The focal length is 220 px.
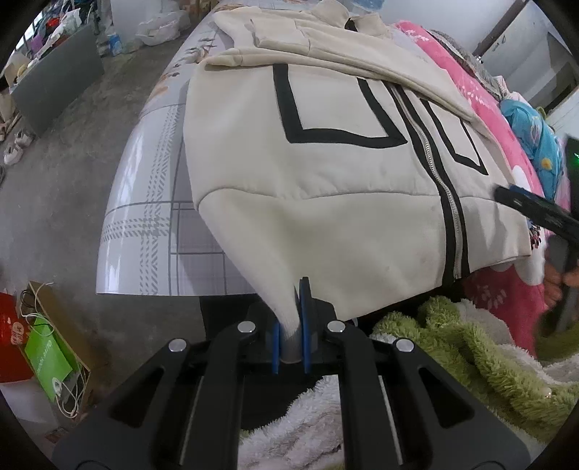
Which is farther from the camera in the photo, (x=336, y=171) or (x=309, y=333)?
(x=336, y=171)

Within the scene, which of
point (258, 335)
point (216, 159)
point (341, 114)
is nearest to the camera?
point (258, 335)

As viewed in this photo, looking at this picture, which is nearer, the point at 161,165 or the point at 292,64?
the point at 161,165

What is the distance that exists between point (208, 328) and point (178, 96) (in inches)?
7.72

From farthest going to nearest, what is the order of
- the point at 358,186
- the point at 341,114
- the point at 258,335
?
the point at 341,114
the point at 358,186
the point at 258,335

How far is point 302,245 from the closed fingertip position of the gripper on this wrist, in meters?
0.03

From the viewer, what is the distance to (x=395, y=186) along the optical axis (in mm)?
166

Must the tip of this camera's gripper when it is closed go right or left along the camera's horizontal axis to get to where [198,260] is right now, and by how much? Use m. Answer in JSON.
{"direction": "left", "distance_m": 0.056}

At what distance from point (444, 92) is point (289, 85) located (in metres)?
0.31

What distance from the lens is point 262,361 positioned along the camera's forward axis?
0.07m

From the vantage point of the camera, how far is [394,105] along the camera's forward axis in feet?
0.72

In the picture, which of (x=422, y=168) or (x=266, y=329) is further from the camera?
(x=422, y=168)

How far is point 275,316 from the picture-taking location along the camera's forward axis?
0.298 feet

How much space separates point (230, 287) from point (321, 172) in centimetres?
9.9

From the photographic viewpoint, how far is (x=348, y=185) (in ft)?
0.50

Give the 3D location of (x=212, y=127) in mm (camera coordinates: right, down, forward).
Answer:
(-58, -76, 145)

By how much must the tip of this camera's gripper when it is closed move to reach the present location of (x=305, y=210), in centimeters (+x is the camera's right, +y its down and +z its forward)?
(0.9, -4.7, 0.9)

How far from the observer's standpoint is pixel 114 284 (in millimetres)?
107

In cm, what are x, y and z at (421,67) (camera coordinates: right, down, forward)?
(25.1, -31.6, 28.6)

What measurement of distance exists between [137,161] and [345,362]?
18.1 cm

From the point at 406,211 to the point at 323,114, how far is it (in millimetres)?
111

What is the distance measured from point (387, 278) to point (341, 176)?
8.1cm

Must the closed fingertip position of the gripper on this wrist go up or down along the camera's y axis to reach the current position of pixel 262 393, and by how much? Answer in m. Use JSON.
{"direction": "down", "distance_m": 0.090}

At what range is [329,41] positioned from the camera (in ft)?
0.74

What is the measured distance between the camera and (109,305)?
0.46 m

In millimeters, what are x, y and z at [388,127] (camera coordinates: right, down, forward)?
(99, -105, 195)

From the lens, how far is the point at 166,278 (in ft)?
0.39
